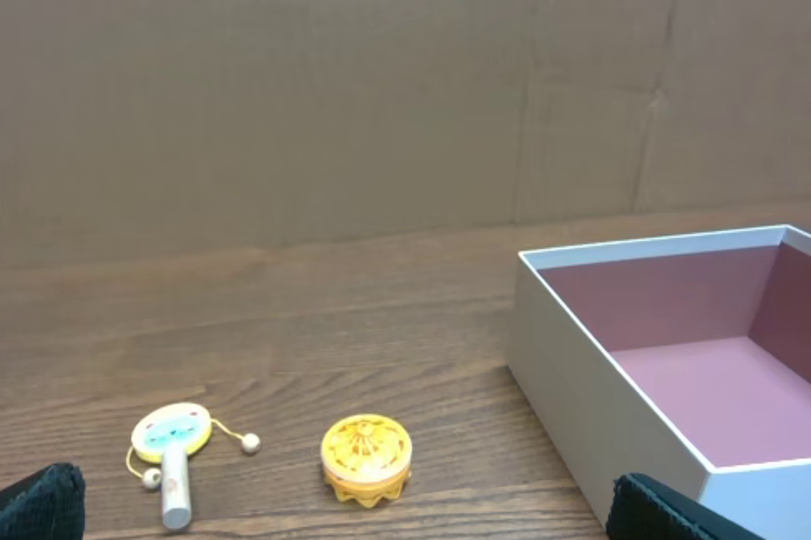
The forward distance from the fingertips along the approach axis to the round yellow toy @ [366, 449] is 16.6 centimetres.
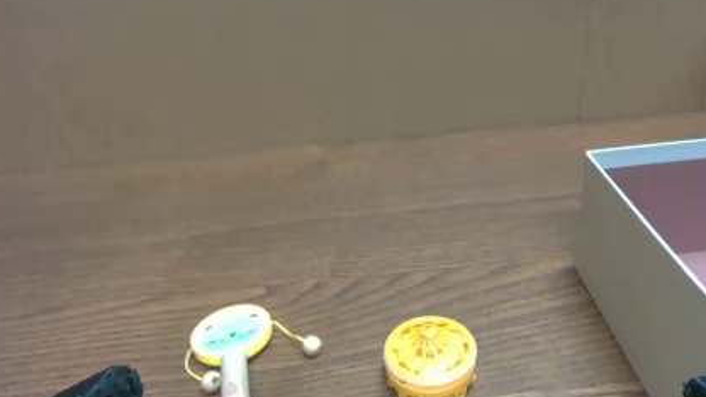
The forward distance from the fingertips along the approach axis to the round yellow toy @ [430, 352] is 16.6 centimetres.
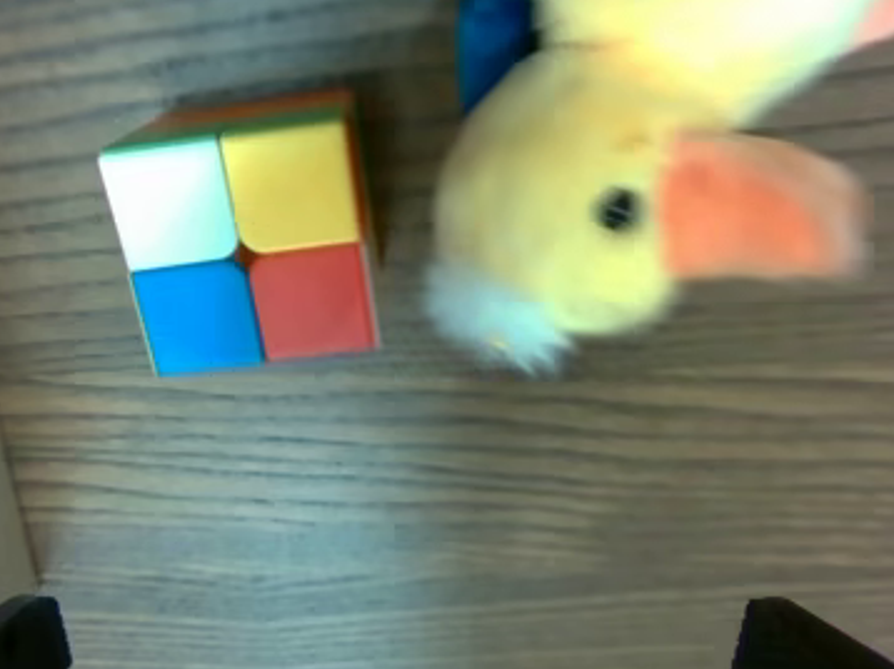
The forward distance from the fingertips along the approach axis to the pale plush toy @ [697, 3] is 6.8 centimetres.
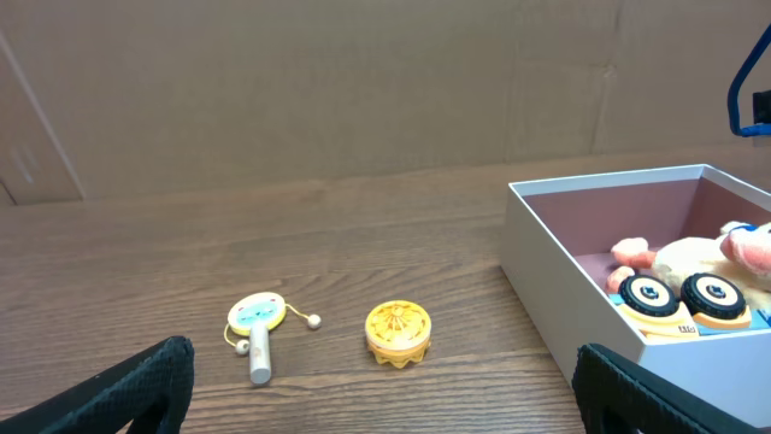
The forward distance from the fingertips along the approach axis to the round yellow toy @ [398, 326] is 16.6 centimetres.
